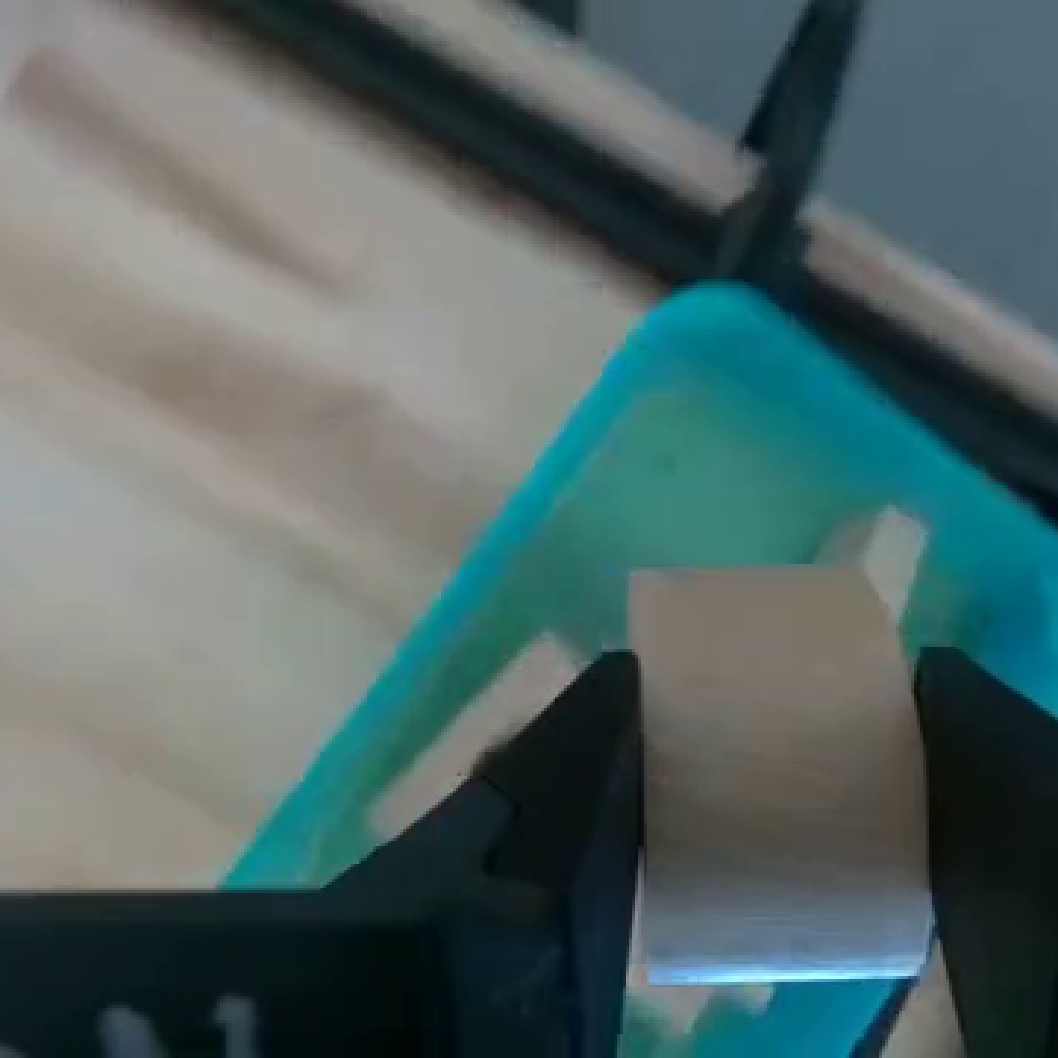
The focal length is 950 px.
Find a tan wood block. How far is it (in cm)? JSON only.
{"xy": [774, 771], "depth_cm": 9.4}
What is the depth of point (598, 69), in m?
0.26
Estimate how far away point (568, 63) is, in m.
0.26
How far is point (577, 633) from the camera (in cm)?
26.1
